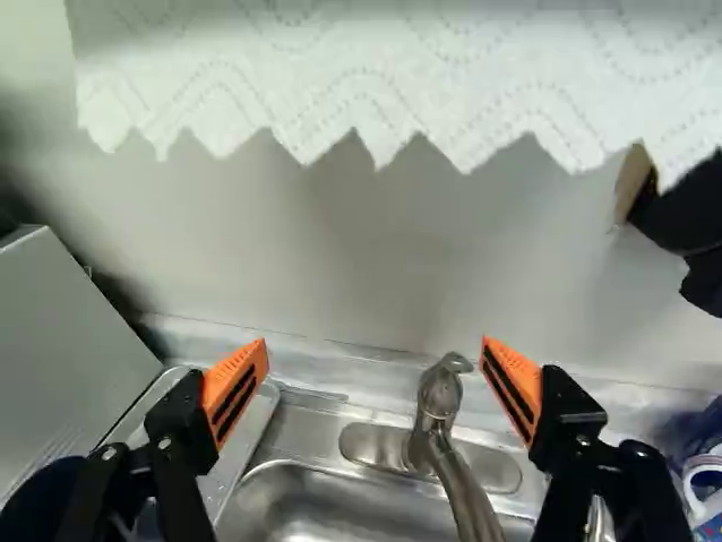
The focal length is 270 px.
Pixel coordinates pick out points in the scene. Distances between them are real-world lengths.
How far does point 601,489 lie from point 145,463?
0.581 ft

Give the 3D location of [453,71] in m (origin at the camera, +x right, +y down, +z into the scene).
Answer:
(0.022, -0.046, 0.064)

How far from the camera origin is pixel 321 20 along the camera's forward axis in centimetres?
6.7

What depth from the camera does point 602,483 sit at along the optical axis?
0.312 ft

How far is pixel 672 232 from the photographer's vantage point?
19.3 centimetres

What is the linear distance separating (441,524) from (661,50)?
54.7cm

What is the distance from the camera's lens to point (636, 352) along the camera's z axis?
32.4 cm

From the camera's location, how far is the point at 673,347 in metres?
0.308

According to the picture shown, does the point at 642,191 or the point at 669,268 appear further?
the point at 669,268

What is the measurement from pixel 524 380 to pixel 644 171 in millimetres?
228

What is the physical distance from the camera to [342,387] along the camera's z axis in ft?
1.543

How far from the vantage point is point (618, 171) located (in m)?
0.221

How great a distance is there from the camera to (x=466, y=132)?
0.066 metres

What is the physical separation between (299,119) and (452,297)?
30.7 centimetres

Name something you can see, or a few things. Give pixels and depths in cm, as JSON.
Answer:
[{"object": "tap", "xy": [436, 404], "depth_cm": 27.7}]

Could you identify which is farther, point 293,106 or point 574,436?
point 574,436

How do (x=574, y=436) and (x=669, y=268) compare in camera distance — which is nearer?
(x=574, y=436)

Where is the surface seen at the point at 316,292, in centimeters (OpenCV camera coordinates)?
(-6.4, 3.2, 39.0)
